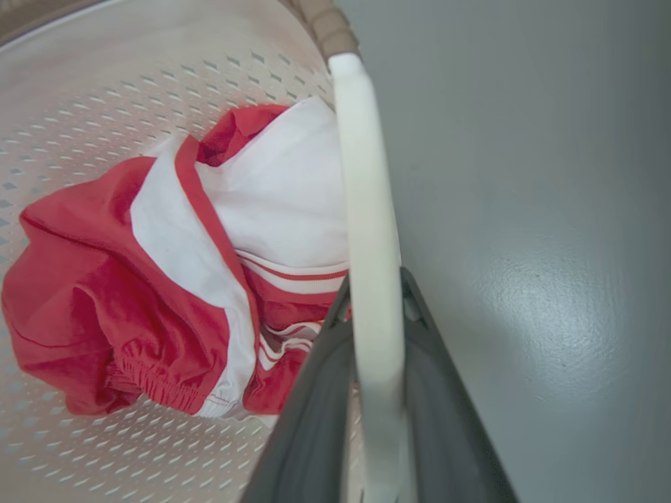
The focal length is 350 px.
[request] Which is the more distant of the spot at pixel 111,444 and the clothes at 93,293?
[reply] I'd go with the spot at pixel 111,444.
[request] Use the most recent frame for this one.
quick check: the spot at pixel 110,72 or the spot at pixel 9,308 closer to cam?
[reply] The spot at pixel 110,72 is closer.
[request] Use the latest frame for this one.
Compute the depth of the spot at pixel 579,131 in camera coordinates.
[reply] 196 mm or so.
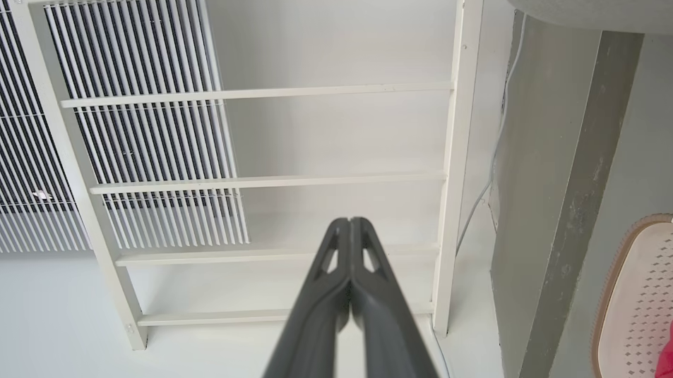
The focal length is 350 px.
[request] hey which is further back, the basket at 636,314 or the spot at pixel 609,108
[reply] The spot at pixel 609,108 is the farther one.
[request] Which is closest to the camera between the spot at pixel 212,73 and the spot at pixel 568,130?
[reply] It's the spot at pixel 568,130.
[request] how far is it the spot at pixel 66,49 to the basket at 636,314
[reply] ~1096 mm
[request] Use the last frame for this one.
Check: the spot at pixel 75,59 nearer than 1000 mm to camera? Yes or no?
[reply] yes
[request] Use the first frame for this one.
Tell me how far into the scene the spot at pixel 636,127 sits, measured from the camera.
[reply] The camera is 186 mm from the spot at pixel 636,127.
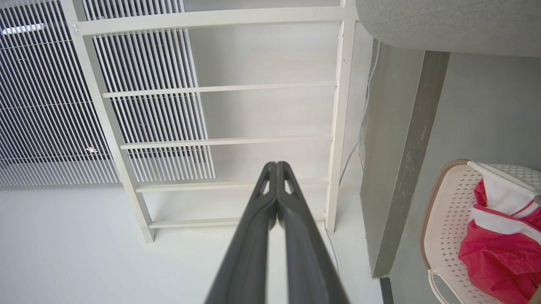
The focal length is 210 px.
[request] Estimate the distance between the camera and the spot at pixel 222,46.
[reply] I'd say 775 mm.
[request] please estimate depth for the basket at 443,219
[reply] The basket at 443,219 sits about 459 mm away.
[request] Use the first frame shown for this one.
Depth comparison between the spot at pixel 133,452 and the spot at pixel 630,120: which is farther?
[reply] the spot at pixel 133,452
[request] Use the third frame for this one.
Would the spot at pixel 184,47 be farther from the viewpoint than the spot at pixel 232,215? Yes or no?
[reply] no
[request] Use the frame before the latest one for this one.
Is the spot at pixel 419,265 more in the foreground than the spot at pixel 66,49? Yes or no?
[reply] no
